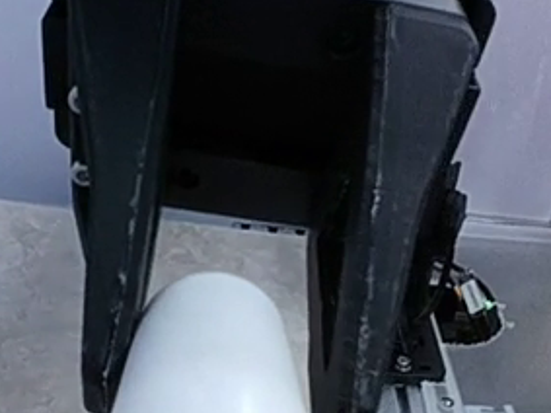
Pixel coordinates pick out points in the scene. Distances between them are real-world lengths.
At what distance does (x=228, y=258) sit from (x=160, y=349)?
56.2 centimetres

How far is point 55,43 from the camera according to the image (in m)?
0.148

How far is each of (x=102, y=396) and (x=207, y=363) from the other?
0.091ft

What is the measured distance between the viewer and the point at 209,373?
7.8 centimetres

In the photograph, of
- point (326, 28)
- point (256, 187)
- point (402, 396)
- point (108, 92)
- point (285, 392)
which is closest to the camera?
point (285, 392)

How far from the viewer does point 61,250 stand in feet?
2.024

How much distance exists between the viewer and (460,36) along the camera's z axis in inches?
5.01

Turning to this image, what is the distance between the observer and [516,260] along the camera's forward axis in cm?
69.4

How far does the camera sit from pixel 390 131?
116 millimetres

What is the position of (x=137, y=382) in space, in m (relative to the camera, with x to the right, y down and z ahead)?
(-0.016, 0.021, 0.080)

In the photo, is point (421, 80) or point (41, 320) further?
point (41, 320)

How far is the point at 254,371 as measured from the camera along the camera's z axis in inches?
3.22

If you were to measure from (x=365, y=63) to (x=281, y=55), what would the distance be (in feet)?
0.067

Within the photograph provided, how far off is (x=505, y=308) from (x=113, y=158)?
1.844 feet

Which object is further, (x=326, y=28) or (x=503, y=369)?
(x=503, y=369)

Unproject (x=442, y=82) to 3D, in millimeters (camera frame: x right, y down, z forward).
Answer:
(31, -22, 122)

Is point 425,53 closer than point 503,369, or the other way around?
point 425,53

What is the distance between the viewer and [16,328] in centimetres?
50.2

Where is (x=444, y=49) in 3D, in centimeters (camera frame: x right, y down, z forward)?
(3.2, -2.9, 12.5)

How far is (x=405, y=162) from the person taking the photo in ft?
0.375

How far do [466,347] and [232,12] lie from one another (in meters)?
0.472

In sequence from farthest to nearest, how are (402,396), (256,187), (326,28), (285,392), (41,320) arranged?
(41,320) > (402,396) > (256,187) > (326,28) > (285,392)

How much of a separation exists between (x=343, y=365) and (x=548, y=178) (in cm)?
73.5
